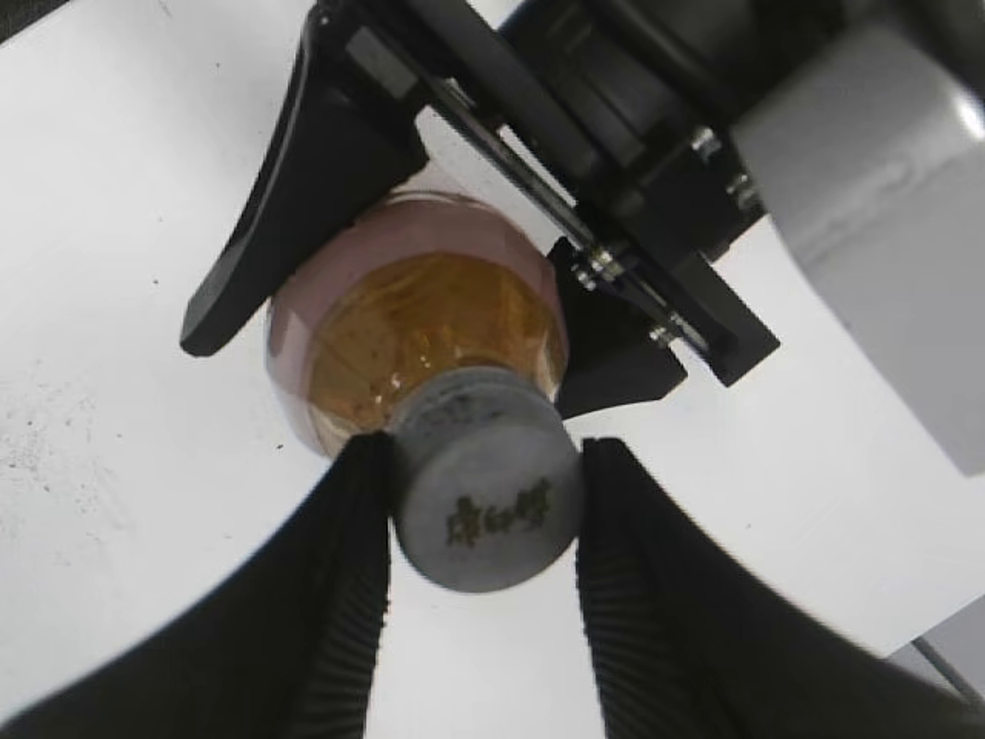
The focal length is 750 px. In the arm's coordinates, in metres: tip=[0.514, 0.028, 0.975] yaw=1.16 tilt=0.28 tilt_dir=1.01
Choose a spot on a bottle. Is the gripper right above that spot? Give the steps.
Bottle: at (419, 330)
Where the gripper would land: (489, 499)
Error right in the image ≈ -0.005 m
Error up in the image ≈ 0.020 m
Image right, in the arm's axes = (cos(yaw), sin(yaw)) = (cos(1.16), sin(1.16)) = (0.399, 0.917)
Image up, in the arm's axes = (-sin(yaw), cos(yaw)) = (-0.917, 0.399)
Move = error right × image right + error up × image up = -0.005 × (0.399, 0.917) + 0.020 × (-0.917, 0.399) = (-0.020, 0.003) m
Target = tip + move = (0.514, 0.028) + (-0.020, 0.003) = (0.494, 0.031) m
Distance to move = √((-0.020)² + 0.003²) = 0.02022 m
Lined up (within 0.02 m)? 0.02022 ≥ 0.02, so no
